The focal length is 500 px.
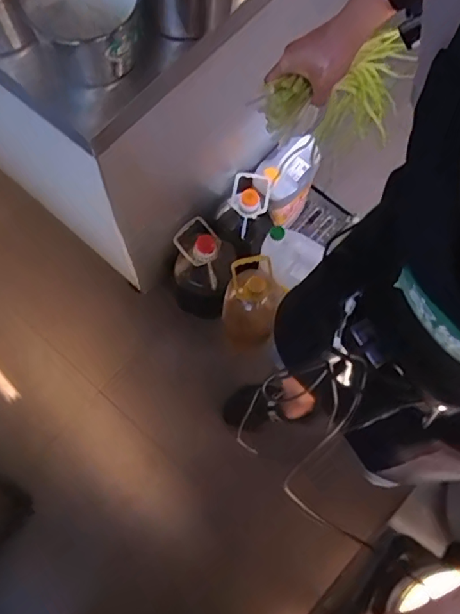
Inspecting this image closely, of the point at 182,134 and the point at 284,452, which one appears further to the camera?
the point at 284,452

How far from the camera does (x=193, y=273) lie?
1275mm

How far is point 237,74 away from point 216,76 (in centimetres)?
6.0

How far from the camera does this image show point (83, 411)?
143.4cm

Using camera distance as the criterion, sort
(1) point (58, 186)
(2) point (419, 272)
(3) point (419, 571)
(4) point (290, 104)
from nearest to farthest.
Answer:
(2) point (419, 272) → (4) point (290, 104) → (3) point (419, 571) → (1) point (58, 186)

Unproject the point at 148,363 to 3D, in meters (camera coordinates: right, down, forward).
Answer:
(-0.252, 0.172, 1.503)

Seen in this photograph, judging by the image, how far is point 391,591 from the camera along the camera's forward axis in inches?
39.33

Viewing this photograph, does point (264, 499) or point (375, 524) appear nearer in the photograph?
point (375, 524)

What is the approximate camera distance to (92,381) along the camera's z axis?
146.3cm

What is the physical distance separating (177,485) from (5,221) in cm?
95.5

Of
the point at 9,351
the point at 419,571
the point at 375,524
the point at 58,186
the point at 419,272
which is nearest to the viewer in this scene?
the point at 419,272

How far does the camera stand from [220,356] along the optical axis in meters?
1.523

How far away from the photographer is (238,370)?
1501 millimetres

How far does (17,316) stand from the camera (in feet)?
4.878

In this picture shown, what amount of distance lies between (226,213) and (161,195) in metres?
0.245

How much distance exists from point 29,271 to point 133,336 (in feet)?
1.255

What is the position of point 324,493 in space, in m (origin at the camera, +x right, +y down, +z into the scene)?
(0.233, 0.462, 1.213)

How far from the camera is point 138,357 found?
4.928 feet

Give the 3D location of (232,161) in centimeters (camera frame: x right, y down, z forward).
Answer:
(0.6, -38.0, 132.5)

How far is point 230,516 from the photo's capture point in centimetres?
136.6

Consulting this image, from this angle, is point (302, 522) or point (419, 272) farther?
point (302, 522)

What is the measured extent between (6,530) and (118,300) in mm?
706

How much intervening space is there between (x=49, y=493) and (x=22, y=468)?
0.102 meters
